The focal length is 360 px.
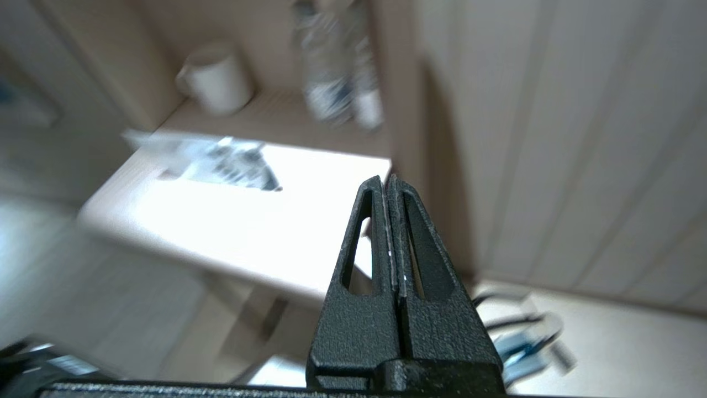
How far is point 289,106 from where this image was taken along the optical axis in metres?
0.658

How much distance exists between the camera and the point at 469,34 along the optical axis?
1.758 feet

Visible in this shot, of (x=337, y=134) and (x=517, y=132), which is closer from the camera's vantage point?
(x=337, y=134)

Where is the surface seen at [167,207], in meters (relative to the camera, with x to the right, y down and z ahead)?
(-0.288, 0.013, 0.546)

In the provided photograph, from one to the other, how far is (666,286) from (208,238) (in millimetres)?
1081

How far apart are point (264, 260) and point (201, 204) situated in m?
0.156

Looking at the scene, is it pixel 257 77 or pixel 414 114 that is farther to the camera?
pixel 257 77

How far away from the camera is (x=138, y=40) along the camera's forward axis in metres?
0.625

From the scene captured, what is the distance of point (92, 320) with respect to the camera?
133.2 cm

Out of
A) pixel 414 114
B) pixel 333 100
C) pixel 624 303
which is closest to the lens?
pixel 414 114

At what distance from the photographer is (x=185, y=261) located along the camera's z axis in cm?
49.6

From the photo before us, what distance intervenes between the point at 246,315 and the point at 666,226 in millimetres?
1180

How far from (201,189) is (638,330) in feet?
3.899

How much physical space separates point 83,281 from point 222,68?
1.349 m

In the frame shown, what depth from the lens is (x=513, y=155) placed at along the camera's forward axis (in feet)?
2.307

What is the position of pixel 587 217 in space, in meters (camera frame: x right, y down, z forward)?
(0.513, 0.042, 0.779)

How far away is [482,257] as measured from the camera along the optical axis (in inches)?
41.50

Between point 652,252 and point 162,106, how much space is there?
1.105 meters

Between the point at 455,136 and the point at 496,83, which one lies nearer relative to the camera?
the point at 496,83

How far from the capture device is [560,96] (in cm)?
57.4

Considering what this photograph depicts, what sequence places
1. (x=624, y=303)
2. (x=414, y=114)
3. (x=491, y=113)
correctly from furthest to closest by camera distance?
1. (x=624, y=303)
2. (x=491, y=113)
3. (x=414, y=114)

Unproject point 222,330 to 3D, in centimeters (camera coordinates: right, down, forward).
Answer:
(-44.8, 44.7, 120.5)

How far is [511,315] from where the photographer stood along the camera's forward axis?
1073mm
